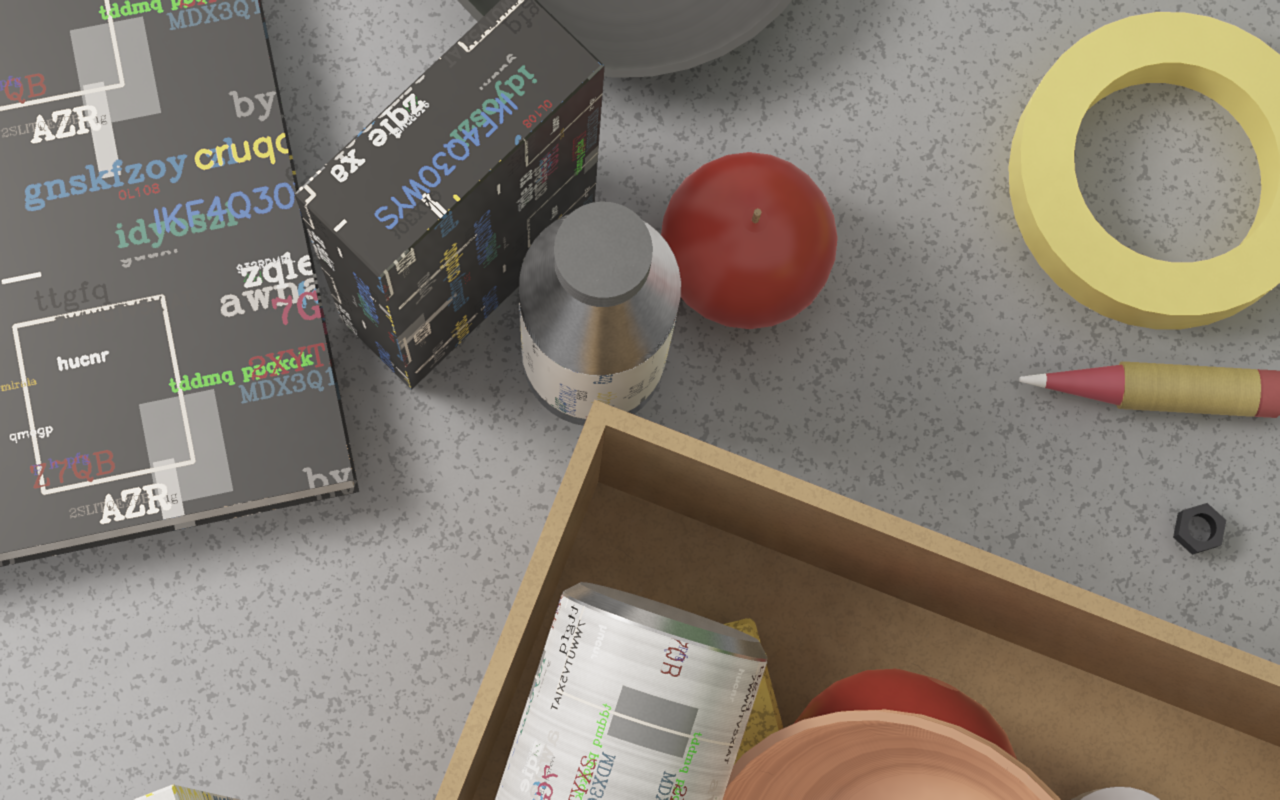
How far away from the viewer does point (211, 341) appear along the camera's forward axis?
0.872 meters

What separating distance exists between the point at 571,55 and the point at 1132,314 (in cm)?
26.4

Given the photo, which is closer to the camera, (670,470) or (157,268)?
(670,470)

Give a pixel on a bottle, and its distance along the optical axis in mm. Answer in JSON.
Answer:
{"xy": [597, 311], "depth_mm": 766}

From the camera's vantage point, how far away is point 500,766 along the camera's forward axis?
873mm

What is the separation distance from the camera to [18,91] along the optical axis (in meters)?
0.886

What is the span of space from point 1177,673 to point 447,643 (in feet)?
0.838

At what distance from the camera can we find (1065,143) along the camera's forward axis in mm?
902

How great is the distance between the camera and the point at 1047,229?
2.939 feet

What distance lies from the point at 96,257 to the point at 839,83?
28.1 centimetres

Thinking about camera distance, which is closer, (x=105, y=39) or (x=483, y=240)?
(x=483, y=240)

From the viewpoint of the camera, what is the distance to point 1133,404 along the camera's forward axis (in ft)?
2.941

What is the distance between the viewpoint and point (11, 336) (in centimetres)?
86.9

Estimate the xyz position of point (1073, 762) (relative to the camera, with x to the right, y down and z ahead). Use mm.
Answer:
(155, 129, 881)

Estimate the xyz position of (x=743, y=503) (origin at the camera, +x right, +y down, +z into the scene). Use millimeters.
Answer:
(34, 34, 821)

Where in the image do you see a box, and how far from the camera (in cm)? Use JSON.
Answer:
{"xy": [457, 185], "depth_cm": 73.6}

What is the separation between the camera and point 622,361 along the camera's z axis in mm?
791

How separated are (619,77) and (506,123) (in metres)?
0.156
